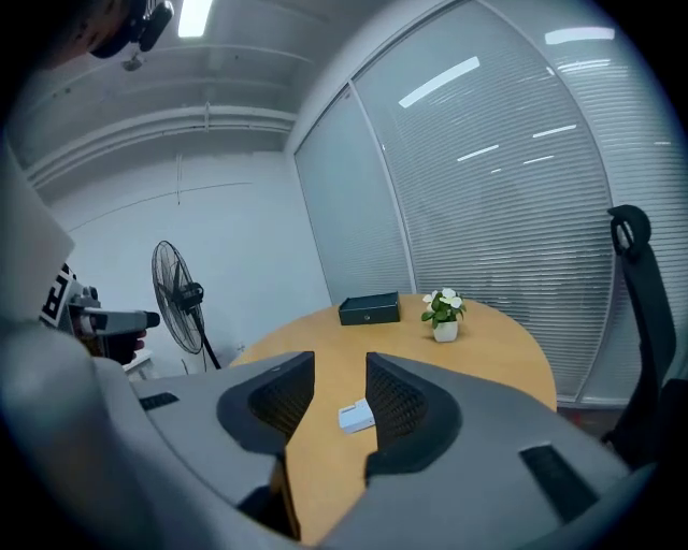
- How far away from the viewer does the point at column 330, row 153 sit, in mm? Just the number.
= 1265
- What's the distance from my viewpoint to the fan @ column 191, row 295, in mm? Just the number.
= 869
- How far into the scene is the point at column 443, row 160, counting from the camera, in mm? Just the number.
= 664
